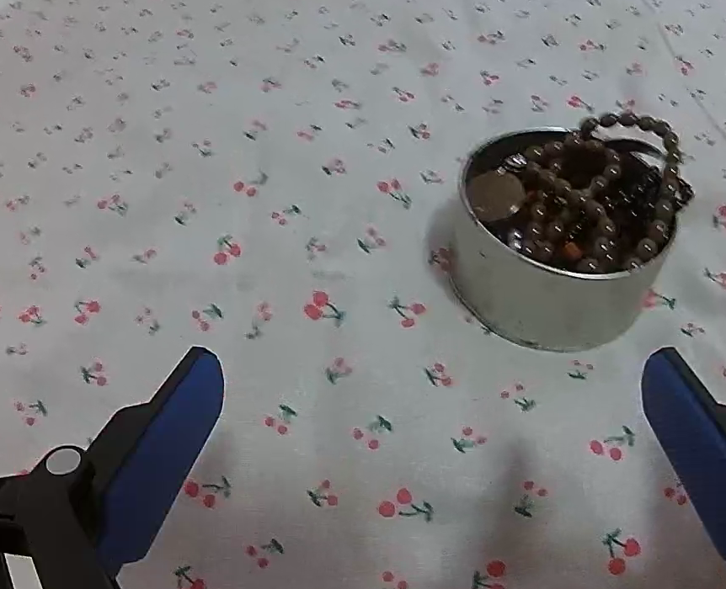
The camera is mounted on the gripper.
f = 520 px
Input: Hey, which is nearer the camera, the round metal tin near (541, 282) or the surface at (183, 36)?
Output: The closer one is the round metal tin near (541, 282).
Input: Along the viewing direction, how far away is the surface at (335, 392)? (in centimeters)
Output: It's about 20.0 cm away.
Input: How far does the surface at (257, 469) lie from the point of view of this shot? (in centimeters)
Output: 19.3 cm, roughly.
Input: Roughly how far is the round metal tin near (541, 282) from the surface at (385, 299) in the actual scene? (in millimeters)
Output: They're about 67 mm apart.
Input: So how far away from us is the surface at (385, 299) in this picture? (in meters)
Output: 0.218 m or so.
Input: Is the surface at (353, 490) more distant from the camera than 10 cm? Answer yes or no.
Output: yes
